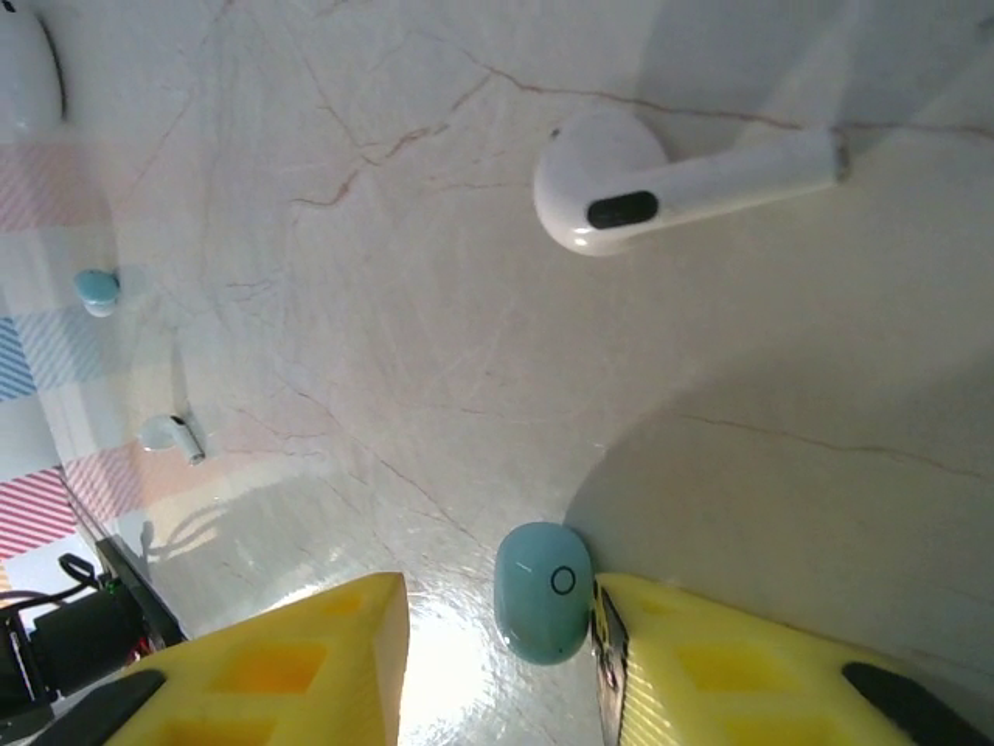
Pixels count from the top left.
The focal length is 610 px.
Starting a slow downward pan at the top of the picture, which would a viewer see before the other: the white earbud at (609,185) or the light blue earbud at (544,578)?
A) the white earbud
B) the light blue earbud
A
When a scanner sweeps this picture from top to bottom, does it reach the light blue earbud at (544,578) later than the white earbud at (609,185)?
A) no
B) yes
B
